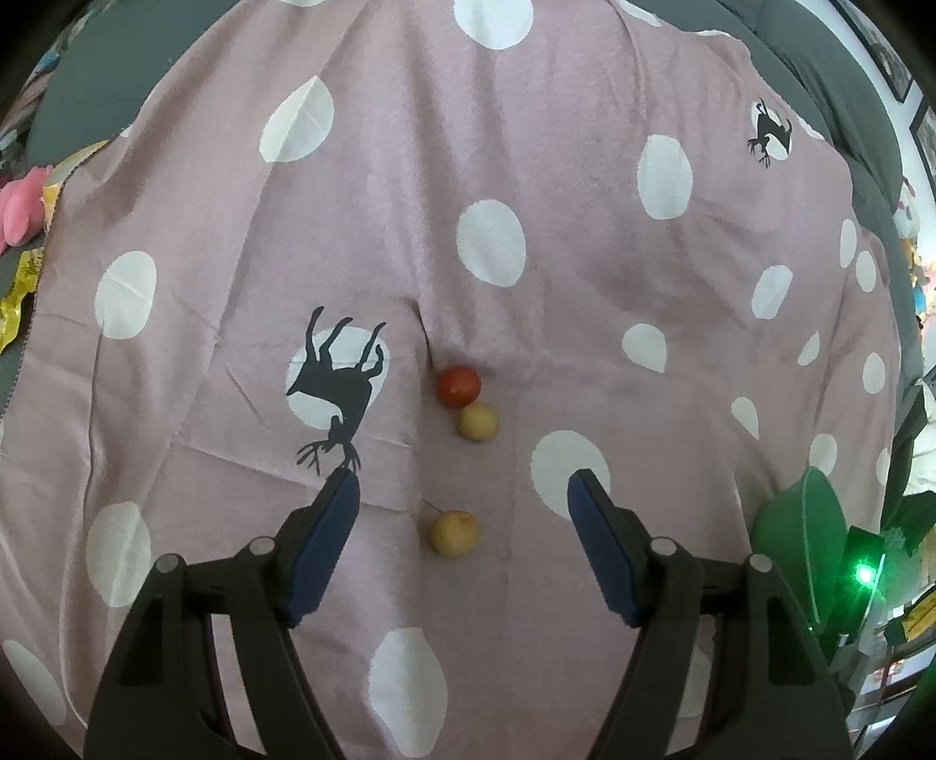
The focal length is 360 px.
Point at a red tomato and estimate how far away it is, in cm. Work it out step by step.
Pixel: (460, 383)
Opposite edges: (436, 387), (480, 387)
Size in pixels = 480 - 436 = 44 px
True size ~ 2.9 cm
Distance from the camera = focal length * true size / size in pixels = 360 * 2.9 / 44 = 23.7 cm
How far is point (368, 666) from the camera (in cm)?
13.2
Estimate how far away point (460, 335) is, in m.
0.234
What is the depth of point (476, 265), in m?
0.247
